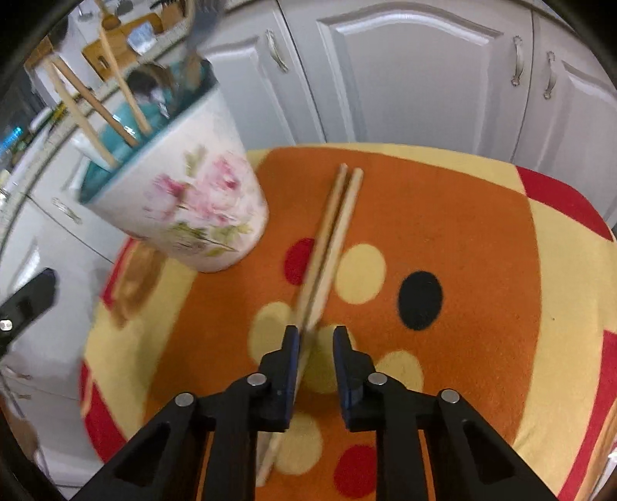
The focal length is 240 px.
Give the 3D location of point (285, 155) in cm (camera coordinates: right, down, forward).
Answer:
(-2.6, -12.3, 22.5)

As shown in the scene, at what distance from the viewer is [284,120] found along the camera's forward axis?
0.49m

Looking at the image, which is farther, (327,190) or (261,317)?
(327,190)

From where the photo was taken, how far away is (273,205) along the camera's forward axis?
0.640 feet

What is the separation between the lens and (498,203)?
13.8cm

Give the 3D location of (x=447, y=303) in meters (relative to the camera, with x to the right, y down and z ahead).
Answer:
(0.080, 0.018, 0.123)

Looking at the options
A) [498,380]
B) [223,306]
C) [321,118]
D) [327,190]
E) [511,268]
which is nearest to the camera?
[498,380]

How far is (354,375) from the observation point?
3.23 inches

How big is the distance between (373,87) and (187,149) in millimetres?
432

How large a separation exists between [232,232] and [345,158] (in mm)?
124

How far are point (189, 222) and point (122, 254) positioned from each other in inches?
8.86

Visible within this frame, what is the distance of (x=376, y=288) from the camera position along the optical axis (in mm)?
140

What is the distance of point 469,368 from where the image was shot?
10.3 cm

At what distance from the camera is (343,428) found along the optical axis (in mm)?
109

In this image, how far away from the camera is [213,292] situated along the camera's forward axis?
172mm

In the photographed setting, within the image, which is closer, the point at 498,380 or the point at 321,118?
the point at 498,380

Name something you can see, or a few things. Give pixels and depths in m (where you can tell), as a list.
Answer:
- cabinets (416,77)
- cloth (482,239): 0.131 m
- cup (185,208): 0.115 m

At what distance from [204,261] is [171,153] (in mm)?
91
